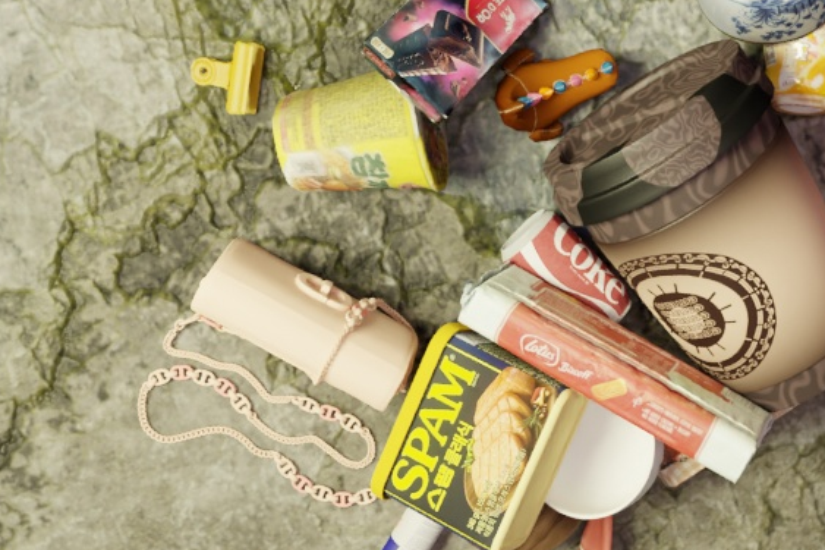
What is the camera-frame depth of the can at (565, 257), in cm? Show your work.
Edges: (507, 239), (631, 303)
Physical size across the line of sight ≈ 10.4 cm
Size in the image = √((631 - 507)² + (303 - 239)²) = 140 px
Focal length ≈ 1340 px
Distance = focal length × physical size / size in the image = 1340 × 10.4 / 140 = 99.5 cm
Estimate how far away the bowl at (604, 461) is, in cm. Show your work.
Edges: (622, 418), (577, 519)
Physical size across the line of sight ≈ 8.2 cm
Size in the image = √((622 - 577)² + (519 - 418)²) = 111 px
Distance = focal length × physical size / size in the image = 1340 × 8.2 / 111 = 99.0 cm
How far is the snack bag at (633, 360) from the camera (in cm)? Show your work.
Edges: (474, 283), (755, 451)
Physical size across the line of sight ≈ 22.7 cm
Size in the image = √((755 - 474)² + (451 - 283)²) = 327 px
Distance = focal length × physical size / size in the image = 1340 × 22.7 / 327 = 93.0 cm
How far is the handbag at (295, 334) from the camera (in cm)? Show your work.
Edges: (170, 328), (387, 408)
Physical size across the line of sight ≈ 16.7 cm
Size in the image = √((387 - 170)² + (408 - 328)²) = 231 px
Distance = focal length × physical size / size in the image = 1340 × 16.7 / 231 = 96.9 cm
